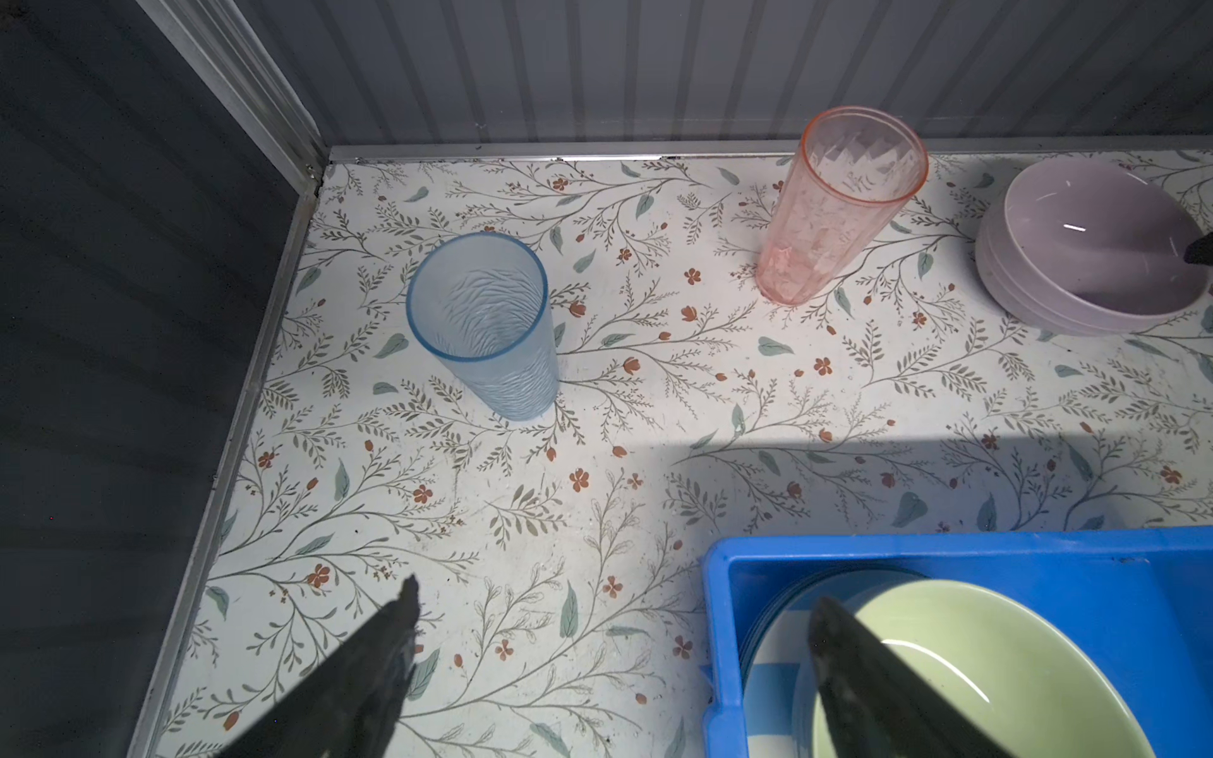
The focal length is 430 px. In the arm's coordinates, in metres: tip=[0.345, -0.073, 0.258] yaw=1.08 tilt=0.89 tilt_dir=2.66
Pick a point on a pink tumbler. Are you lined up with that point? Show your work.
Pink tumbler: pixel (856, 172)
Spot straight below the gripper: (609, 595)
Gap right in the picture ≈ 0.196 m
Gap up in the picture ≈ 0.278 m
Picture right, in the arm's axes = (cos(yaw), sin(yaw)) = (cos(1.08), sin(1.08)) = (0.471, 0.882)
Picture up, in the arm's axes = (-sin(yaw), cos(yaw)) = (-0.882, 0.471)
Move = gap right * picture right + gap up * picture up = 0.196 * (0.471, 0.882) + 0.278 * (-0.882, 0.471) = (-0.153, 0.304) m
Goal = tip + move = (0.345, -0.073) + (-0.153, 0.304) = (0.192, 0.231) m
Length of the move = sqrt((-0.153)^2 + 0.304^2) = 0.340 m
Lined up (within 0.02 m)? 0.340 >= 0.02, so no
